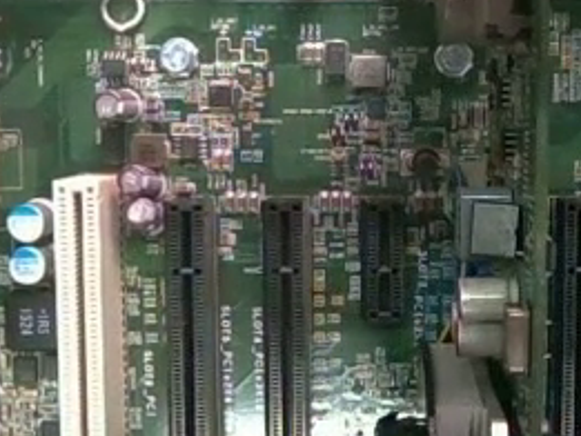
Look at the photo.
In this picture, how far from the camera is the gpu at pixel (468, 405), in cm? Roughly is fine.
The camera is 13cm from the gpu at pixel (468, 405).
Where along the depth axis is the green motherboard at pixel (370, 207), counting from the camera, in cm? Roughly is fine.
18cm.
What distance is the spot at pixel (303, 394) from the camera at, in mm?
Close to 194mm.
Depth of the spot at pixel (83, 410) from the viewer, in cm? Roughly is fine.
I'd say 19cm.
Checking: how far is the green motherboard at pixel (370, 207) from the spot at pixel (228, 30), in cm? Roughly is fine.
Close to 5cm.
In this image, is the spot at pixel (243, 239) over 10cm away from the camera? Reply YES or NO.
YES
